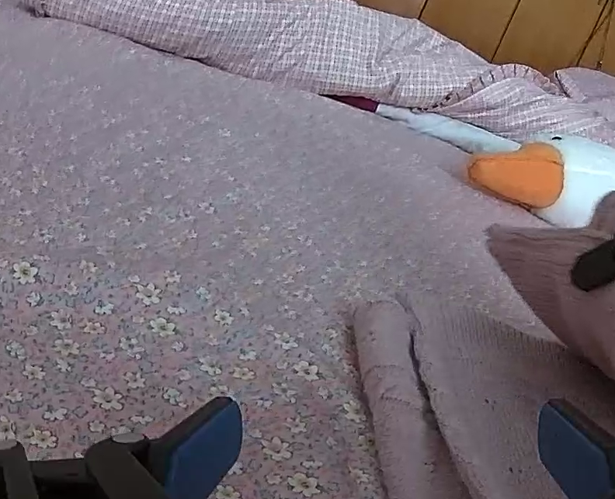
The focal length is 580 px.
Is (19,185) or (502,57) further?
(502,57)

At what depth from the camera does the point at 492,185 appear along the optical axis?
0.688 m

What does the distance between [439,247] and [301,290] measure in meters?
0.189

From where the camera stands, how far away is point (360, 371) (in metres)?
0.309

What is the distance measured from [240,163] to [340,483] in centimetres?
32.1

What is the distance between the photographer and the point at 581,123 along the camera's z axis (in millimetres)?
957

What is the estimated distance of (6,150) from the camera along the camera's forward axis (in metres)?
0.367

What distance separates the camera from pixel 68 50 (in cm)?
60.3

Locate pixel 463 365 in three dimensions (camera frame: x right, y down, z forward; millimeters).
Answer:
(88, 65, 320)

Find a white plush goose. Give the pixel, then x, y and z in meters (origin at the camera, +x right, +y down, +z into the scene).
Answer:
(574, 174), at (0.333, -0.098, 0.681)

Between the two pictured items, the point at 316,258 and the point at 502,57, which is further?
the point at 502,57

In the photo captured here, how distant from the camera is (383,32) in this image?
872mm

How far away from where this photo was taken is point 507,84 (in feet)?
3.048

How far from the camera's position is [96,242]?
31.8 centimetres

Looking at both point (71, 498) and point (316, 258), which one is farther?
point (316, 258)

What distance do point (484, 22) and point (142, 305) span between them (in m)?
2.555

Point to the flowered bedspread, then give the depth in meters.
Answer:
(1, 220), 0.298 meters

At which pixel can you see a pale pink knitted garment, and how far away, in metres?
(467, 375), 0.310 metres

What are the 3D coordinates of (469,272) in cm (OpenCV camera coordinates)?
(13.4, 1.8, 47.6)

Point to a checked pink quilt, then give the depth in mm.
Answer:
[248, 26], 766 mm

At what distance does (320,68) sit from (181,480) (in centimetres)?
78.5
